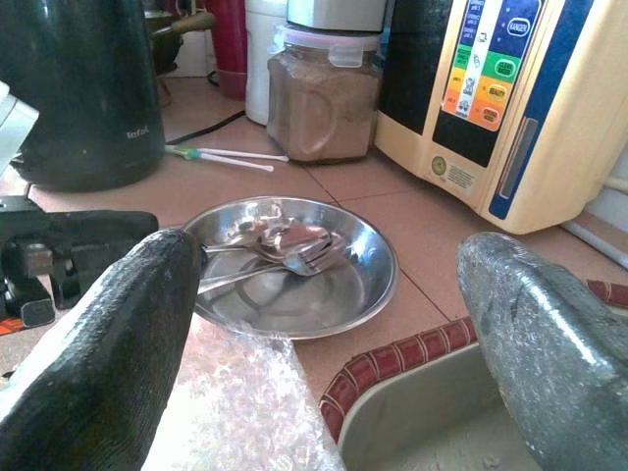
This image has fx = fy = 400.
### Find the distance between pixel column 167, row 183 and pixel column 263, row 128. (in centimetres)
20.6

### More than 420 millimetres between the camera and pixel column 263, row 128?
Yes.

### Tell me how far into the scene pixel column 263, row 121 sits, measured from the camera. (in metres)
0.573

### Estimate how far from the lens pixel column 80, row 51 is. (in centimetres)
33.7

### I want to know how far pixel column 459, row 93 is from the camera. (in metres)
0.355

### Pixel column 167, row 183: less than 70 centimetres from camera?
Yes.

